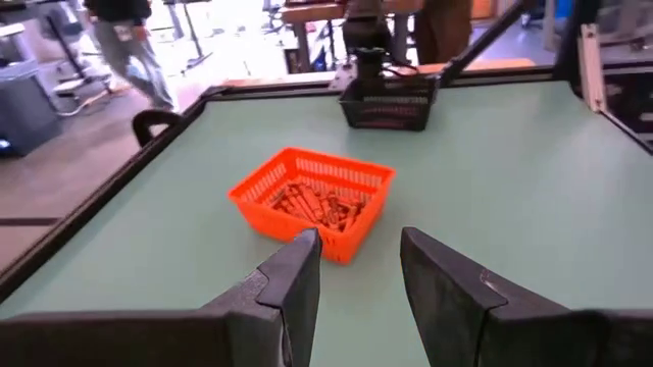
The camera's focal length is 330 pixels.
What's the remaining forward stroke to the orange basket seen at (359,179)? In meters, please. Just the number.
0.268
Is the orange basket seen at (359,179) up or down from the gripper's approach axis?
down
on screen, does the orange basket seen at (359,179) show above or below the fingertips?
Above.
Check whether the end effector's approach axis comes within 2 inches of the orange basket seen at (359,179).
Nope.
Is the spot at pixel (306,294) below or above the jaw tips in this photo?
Below.
